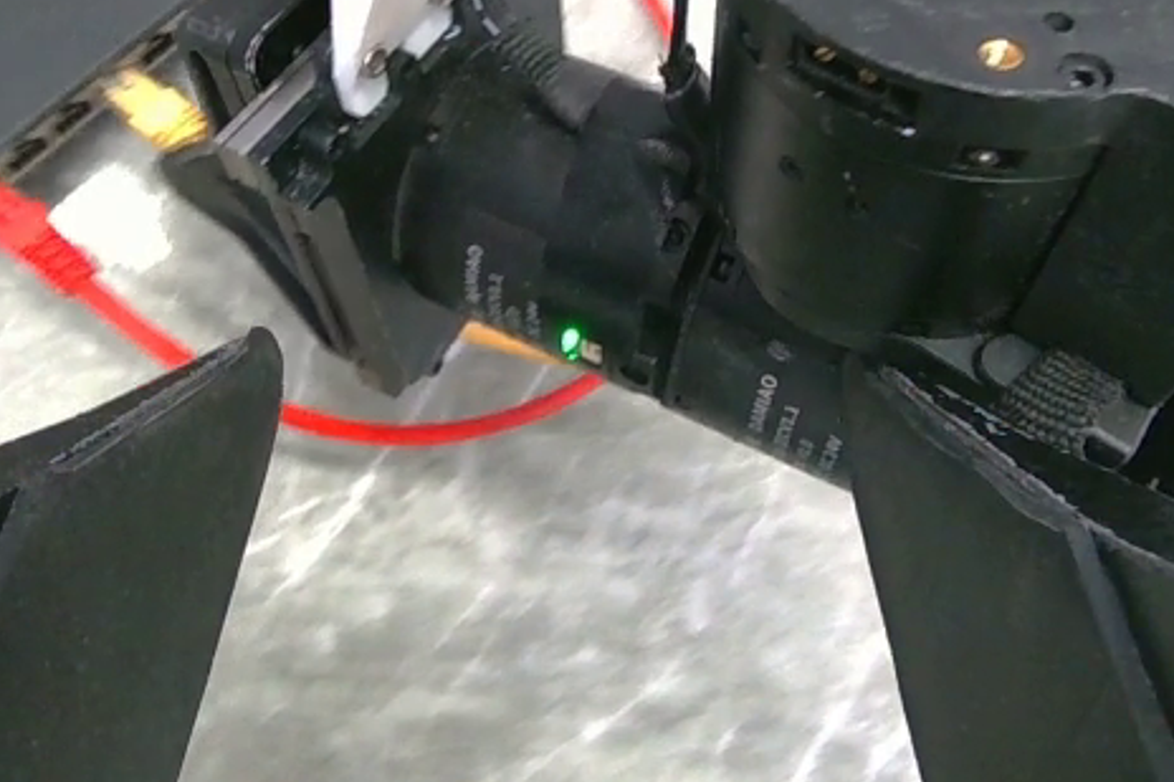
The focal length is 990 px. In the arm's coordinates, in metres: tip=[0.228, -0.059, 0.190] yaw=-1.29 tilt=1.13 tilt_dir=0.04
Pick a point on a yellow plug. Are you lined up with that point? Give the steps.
Yellow plug: pixel (150, 105)
Going straight down, the gripper lands at: (322, 401)
Gap right in the picture ≈ -0.058 m
Gap up in the picture ≈ 0.078 m
Picture right, in the arm's axes = (cos(yaw), sin(yaw)) = (cos(-1.29), sin(-1.29)) = (0.277, -0.961)
Picture up, in the arm's axes = (-sin(yaw), cos(yaw)) = (0.961, 0.277)
Move = gap right × picture right + gap up × picture up = -0.058 × (0.277, -0.961) + 0.078 × (0.961, 0.277) = (0.059, 0.077) m
Target = tip + move = (0.228, -0.059) + (0.059, 0.077) = (0.287, 0.018) m
Distance to move = √(0.059² + 0.077²) = 0.097 m
Lined up (within 0.02 m)? 0.097 ≥ 0.02, so no
